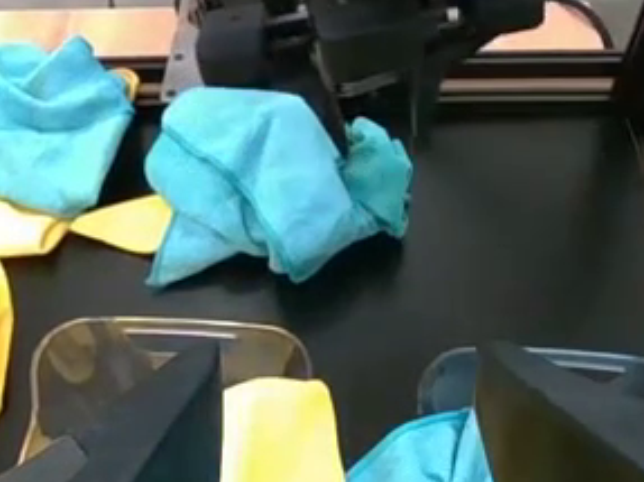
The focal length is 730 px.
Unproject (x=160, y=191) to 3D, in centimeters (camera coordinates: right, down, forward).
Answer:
(-13.2, -4.0, 58.6)

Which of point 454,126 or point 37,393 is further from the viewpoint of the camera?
point 454,126

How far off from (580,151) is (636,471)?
0.645 metres

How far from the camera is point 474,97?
0.696 meters

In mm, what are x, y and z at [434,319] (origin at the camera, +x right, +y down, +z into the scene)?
(86, 61, 567)

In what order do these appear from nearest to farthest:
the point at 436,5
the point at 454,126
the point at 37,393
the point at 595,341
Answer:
the point at 436,5
the point at 37,393
the point at 595,341
the point at 454,126

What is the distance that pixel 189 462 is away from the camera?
8.2 centimetres

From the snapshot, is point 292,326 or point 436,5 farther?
point 292,326

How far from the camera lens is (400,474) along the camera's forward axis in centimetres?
39.0

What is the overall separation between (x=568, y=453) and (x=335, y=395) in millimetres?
459

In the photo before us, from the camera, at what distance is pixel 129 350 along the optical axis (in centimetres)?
46.0

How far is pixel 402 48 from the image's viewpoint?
34.4 centimetres

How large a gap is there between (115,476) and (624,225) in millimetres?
618

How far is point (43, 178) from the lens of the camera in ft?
1.969

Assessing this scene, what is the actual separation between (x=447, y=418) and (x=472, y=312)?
18.4 centimetres

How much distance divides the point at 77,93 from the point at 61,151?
61mm

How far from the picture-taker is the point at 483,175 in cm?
65.5

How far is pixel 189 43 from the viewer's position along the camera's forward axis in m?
0.747

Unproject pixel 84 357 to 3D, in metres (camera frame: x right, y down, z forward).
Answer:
(-0.151, 0.074, 0.450)

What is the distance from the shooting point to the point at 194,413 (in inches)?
3.28

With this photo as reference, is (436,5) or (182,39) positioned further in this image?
(182,39)

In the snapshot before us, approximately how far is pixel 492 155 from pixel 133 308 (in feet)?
1.132

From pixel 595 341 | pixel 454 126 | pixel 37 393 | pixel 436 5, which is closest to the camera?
pixel 436 5
